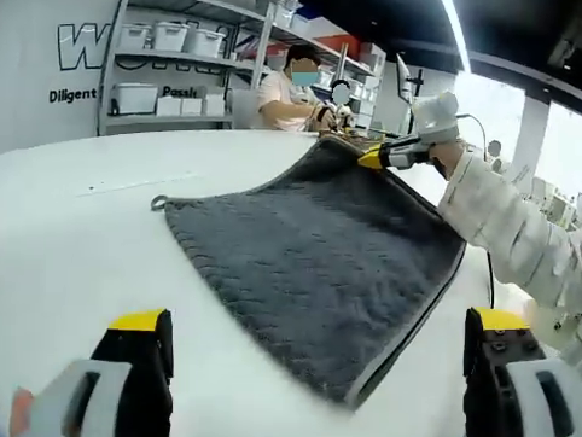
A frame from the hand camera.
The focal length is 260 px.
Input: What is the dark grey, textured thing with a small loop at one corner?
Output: It looks like a towel or cleaning cloth.
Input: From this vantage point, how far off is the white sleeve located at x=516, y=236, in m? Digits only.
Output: 0.26
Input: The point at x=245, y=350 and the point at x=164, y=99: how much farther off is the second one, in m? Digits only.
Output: 1.97
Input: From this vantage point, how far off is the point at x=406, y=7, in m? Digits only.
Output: 2.75
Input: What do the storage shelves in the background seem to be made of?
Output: Metal, by the look of them.
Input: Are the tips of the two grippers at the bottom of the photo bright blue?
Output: No, they're yellow.
